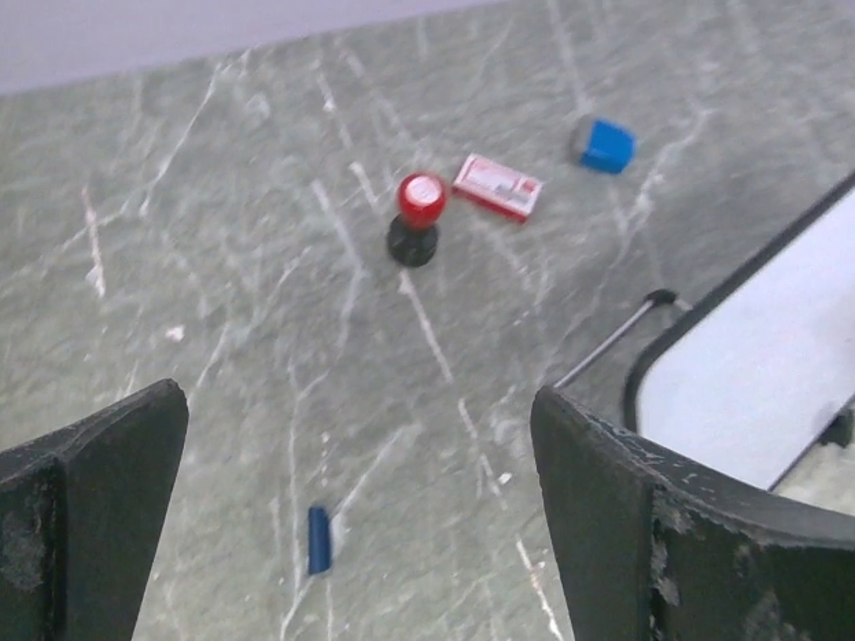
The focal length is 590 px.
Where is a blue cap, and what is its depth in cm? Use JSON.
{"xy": [317, 540], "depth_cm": 37.9}
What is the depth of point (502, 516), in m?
0.403
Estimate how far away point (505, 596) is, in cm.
38.2
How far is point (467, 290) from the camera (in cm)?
47.2
